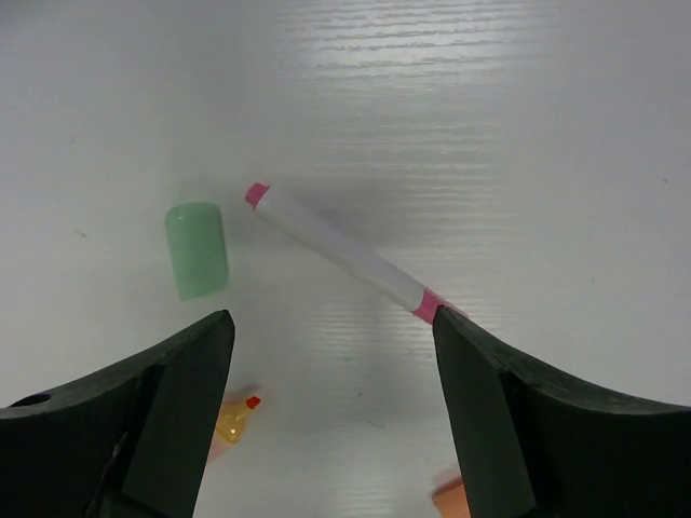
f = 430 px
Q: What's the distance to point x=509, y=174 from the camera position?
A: 19 centimeters.
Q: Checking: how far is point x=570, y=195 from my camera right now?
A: 20 centimeters.
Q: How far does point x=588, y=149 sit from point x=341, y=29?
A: 12 centimeters.
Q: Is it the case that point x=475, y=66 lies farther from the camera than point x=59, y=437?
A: Yes.
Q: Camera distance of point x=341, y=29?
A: 18 centimeters.
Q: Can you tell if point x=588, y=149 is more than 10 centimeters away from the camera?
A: Yes.
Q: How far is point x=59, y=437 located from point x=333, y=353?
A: 16 centimeters.
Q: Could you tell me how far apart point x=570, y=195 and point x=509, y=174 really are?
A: 3 centimeters.
